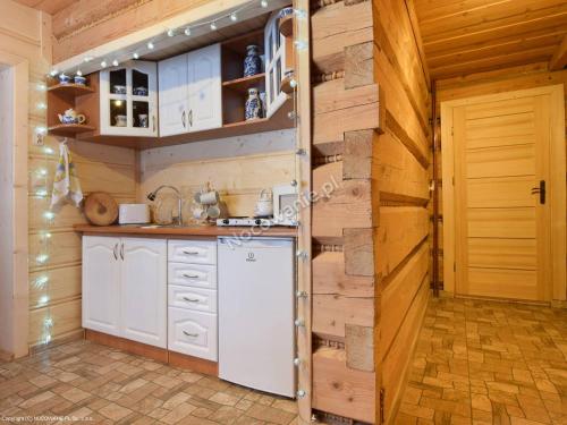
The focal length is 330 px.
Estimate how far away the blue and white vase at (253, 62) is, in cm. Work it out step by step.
Endpoints: (253, 44), (252, 76)
Actual span ≈ 22.3 cm
Span in pixels = √((253 - 252)² + (76 - 44)²) = 32 px
Distance from the camera = focal length × actual span / span in pixels = 330 × 22.3 / 32 = 230.0 cm
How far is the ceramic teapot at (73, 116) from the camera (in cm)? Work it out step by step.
Endpoints: (57, 116), (85, 116)
Actual span ≈ 20.3 cm
Span in pixels = 85 - 57 = 28 px
Distance from the camera = focal length × actual span / span in pixels = 330 × 20.3 / 28 = 239.2 cm
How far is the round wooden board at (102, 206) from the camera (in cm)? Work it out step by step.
Endpoints: (82, 208), (118, 208)
Actual span ≈ 28.8 cm
Span in pixels = 118 - 82 = 36 px
Distance from the camera = focal length × actual span / span in pixels = 330 × 28.8 / 36 = 264.0 cm
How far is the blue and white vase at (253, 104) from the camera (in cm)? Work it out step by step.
Endpoints: (251, 87), (254, 119)
Actual span ≈ 22.2 cm
Span in pixels = √((254 - 251)² + (119 - 87)²) = 32 px
Distance from the camera = focal length × actual span / span in pixels = 330 × 22.2 / 32 = 228.9 cm
